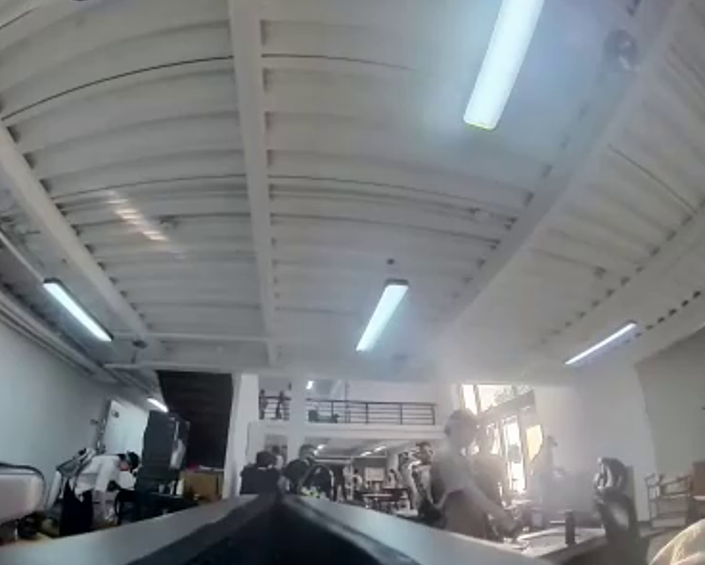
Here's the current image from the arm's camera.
Checking the surface at <340, 293> against the surface at <326, 228>, the farther from the camera turns out to be the surface at <340, 293>.
Checking the surface at <518, 345> against the surface at <317, 328>, the farther from the camera turns out to be the surface at <518, 345>.
Checking the surface at <238, 226> against the surface at <514, 297>, the farther from the camera turns out to be the surface at <514, 297>.
Measured from the camera, the surface at <211, 154> is 1.66 meters away.
